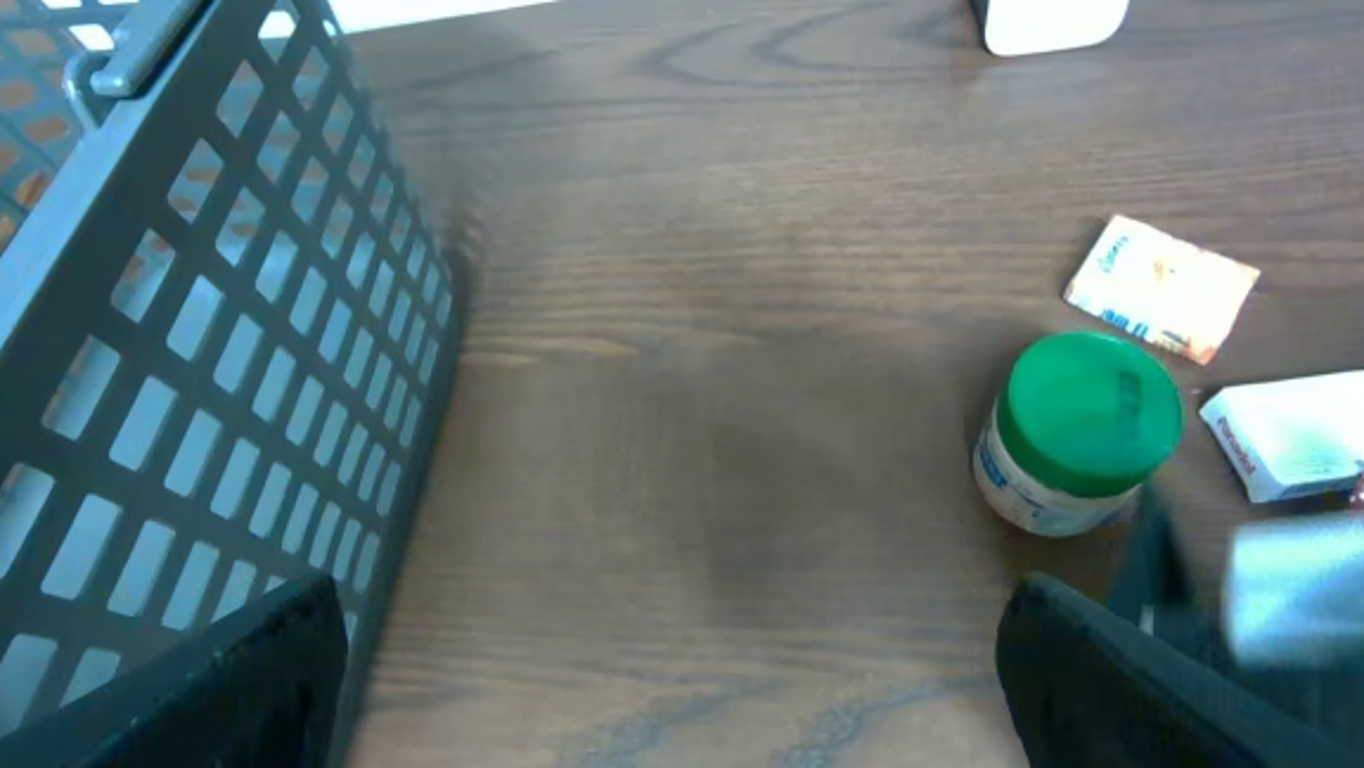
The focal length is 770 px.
Does the long white package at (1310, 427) fall inside the left half of the frame? no
Reading the objects left to right like words in a sentence, does the long white package come after or before the green-lidded jar? after
Which way should the green-lidded jar slide to reach the nearer side edge of the photo, right or left? right
